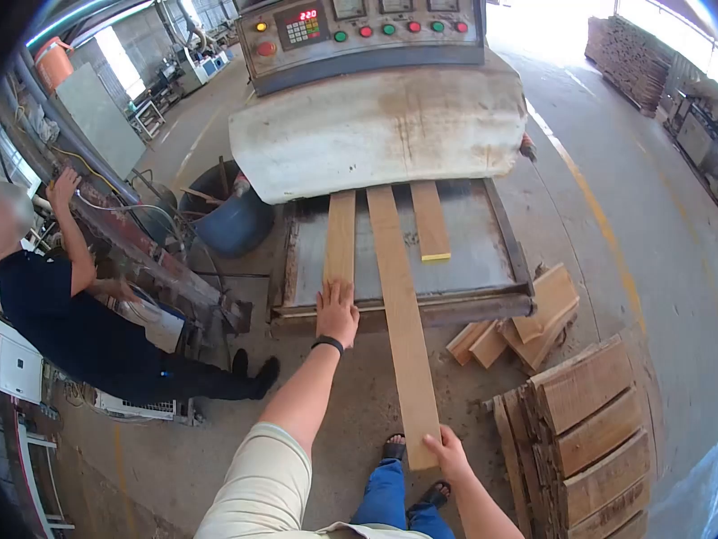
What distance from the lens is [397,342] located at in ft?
1.936

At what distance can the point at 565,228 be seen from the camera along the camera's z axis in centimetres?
156.0

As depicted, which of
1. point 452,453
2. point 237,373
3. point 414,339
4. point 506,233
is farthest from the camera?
point 237,373

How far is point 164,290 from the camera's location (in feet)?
5.998

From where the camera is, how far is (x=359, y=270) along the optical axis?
738 mm

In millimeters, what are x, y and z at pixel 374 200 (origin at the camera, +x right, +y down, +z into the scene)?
(45, -204, 794)

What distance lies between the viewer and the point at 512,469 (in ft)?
2.945

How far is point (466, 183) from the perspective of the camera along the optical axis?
0.792 m

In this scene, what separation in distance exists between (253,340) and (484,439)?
146.5 cm

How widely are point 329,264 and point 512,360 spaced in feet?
4.240

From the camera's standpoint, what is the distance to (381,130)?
0.581 metres

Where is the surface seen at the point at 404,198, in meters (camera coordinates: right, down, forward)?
(0.133, -0.208, 0.787)

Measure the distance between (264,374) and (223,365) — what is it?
0.336 m

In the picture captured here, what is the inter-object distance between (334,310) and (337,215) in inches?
12.20

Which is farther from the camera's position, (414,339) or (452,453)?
(414,339)

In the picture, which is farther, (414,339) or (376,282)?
(376,282)

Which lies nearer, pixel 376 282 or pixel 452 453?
pixel 452 453

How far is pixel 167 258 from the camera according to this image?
1.053m

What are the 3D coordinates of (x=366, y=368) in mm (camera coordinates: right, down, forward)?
(37, 509, 1363)

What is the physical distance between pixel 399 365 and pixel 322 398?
18.7cm

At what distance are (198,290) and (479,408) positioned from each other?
160.2 centimetres

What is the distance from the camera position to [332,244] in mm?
753

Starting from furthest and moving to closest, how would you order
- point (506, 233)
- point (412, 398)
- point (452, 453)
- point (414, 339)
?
point (506, 233)
point (414, 339)
point (412, 398)
point (452, 453)
